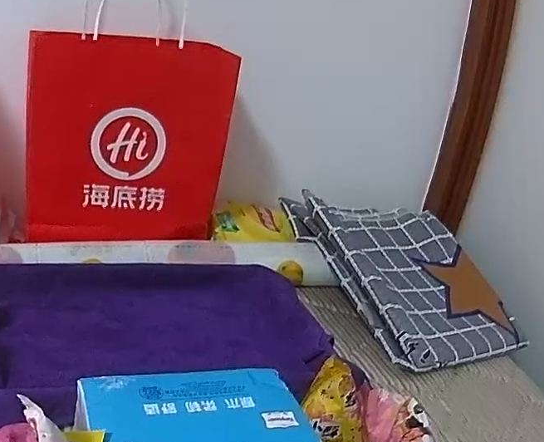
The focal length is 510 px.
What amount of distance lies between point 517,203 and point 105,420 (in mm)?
728

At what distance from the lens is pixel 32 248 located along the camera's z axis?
1.643 ft

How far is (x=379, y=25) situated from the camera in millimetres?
747

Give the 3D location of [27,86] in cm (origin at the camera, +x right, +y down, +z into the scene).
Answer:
(-24.9, -15.2, 48.8)

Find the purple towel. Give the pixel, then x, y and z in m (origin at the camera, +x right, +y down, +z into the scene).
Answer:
(130,326), at (-0.138, 0.103, 0.483)

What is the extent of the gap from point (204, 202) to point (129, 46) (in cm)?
20.9

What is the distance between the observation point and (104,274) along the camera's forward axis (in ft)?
1.713

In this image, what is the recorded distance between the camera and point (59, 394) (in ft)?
1.080

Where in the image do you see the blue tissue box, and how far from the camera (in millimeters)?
(197, 421), 310 millimeters

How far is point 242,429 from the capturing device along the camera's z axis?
0.314 meters

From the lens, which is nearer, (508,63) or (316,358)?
(316,358)

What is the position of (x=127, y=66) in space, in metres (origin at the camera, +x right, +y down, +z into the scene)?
(-0.146, -0.170, 0.520)

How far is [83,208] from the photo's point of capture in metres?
0.566

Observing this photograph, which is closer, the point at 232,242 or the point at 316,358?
the point at 316,358

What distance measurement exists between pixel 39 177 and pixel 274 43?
14.55 inches

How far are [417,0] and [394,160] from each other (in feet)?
0.905

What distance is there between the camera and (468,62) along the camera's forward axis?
0.822 meters

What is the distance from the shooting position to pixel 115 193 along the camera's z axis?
0.574 m

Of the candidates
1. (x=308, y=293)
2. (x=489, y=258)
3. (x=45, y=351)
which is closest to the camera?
(x=45, y=351)
